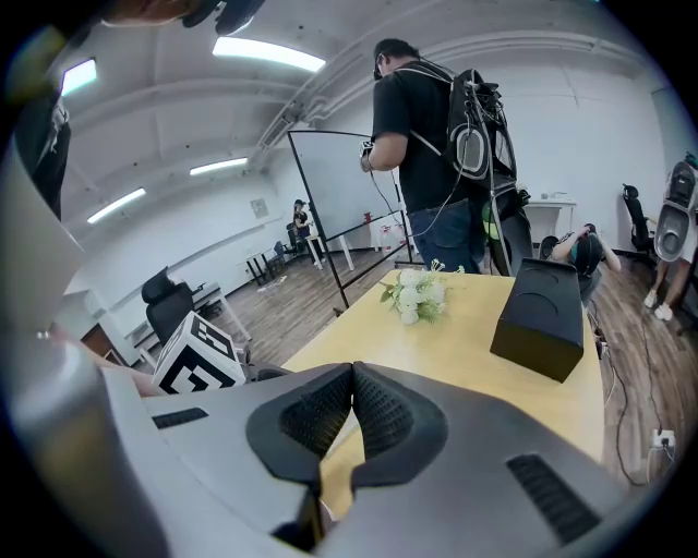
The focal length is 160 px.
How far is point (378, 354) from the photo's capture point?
0.334 meters

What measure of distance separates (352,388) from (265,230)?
5428mm

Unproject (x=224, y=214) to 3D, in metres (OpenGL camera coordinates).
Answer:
(-3.518, 1.868, -3.711)

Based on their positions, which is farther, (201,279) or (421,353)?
(201,279)

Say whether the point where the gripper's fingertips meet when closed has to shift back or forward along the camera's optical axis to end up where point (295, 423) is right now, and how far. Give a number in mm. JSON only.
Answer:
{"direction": "back", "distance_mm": 52}

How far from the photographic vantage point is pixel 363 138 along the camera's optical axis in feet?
4.956

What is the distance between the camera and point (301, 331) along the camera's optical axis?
6.245 feet

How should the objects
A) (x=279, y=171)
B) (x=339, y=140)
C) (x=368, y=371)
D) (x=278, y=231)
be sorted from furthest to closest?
(x=278, y=231) → (x=279, y=171) → (x=339, y=140) → (x=368, y=371)

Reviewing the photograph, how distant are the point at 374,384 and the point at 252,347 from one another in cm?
236.9

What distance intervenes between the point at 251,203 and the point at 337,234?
173.52 inches

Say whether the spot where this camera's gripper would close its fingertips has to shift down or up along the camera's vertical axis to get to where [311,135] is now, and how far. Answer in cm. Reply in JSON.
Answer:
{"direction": "up", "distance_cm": 129.4}

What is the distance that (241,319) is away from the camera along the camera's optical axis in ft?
8.636

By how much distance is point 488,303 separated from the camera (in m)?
0.336

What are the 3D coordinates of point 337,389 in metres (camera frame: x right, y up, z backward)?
(-0.008, -0.061, -0.084)

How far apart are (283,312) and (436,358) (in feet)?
8.337

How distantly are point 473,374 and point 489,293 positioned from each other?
242 millimetres

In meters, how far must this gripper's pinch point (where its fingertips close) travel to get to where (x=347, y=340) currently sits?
0.312

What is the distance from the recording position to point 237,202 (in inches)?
153.88

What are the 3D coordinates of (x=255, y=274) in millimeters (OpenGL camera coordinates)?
(-2686, 218, -4245)

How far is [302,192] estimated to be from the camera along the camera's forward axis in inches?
160.75

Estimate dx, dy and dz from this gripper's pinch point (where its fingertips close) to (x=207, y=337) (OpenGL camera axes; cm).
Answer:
(-13.3, -0.1, -2.0)

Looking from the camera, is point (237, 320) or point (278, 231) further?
point (278, 231)

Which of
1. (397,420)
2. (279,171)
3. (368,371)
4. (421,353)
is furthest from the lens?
(279,171)

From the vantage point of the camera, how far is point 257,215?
435.6 centimetres

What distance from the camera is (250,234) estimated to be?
427.5cm

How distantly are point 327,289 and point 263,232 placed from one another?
3.313 metres
